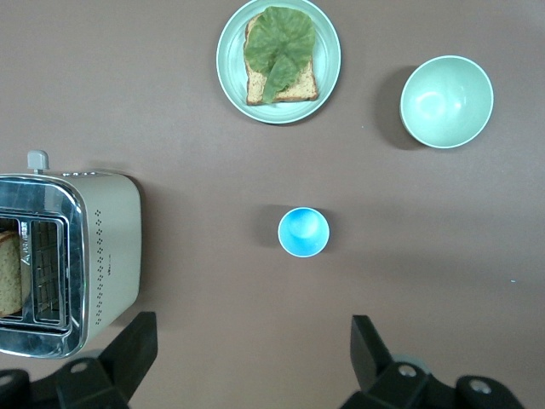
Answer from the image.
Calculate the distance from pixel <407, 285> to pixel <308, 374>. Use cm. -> Somewhere around 25.0 cm.
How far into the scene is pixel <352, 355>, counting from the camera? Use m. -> Pixel <352, 355> sits about 0.149 m away.
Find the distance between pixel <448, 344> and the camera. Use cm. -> 59.7 cm, roughly.
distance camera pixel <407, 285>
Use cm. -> Looks like 58.6 cm.
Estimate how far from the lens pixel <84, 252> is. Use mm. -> Looks like 428 mm.
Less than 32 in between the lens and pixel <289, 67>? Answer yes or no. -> yes
